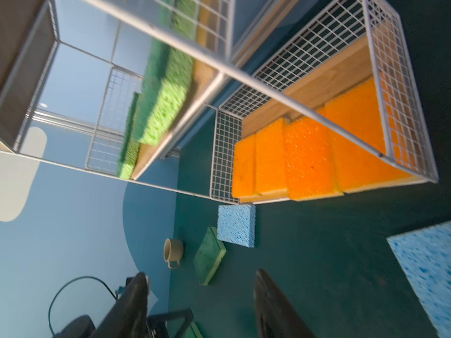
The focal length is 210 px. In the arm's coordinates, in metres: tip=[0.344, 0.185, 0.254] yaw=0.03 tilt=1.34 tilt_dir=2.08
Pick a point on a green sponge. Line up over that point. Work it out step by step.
Green sponge: pixel (169, 69)
Going straight down, the gripper lands at: (430, 299)
Offset right in the image ≈ 0.030 m (as if seen from straight overhead; perspective puts the point's pixel left of the landing spot)
Offset up in the image ≈ 0.094 m
Image right, in the arm's axes = (cos(yaw), sin(yaw)) = (cos(0.03), sin(0.03)) = (1.000, 0.030)
Image up, in the arm's axes = (-sin(yaw), cos(yaw)) = (-0.030, 1.000)
Move = offset right × image right + offset up × image up = 0.030 × (1.000, 0.030) + 0.094 × (-0.030, 1.000) = (0.027, 0.095) m
Goal = tip + move = (0.344, 0.185) + (0.027, 0.095) = (0.371, 0.280) m
Length of the move = √(0.027² + 0.095²) = 0.099 m
Already lined up (within 0.02 m)? 0.099 ≥ 0.02, so no
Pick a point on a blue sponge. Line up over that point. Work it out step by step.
Blue sponge: pixel (236, 217)
Going straight down, the gripper lands at: (430, 299)
Offset right in the image ≈ -0.244 m
Offset up in the image ≈ 0.150 m
Image right, in the arm's axes = (cos(yaw), sin(yaw)) = (cos(0.03), sin(0.03)) = (1.000, 0.030)
Image up, in the arm's axes = (-sin(yaw), cos(yaw)) = (-0.030, 1.000)
Move = offset right × image right + offset up × image up = -0.244 × (1.000, 0.030) + 0.150 × (-0.030, 1.000) = (-0.248, 0.143) m
Goal = tip + move = (0.344, 0.185) + (-0.248, 0.143) = (0.096, 0.328) m
Length of the move = √((-0.248)² + 0.143²) = 0.286 m
Already lined up (within 0.02 m)? 0.286 ≥ 0.02, so no
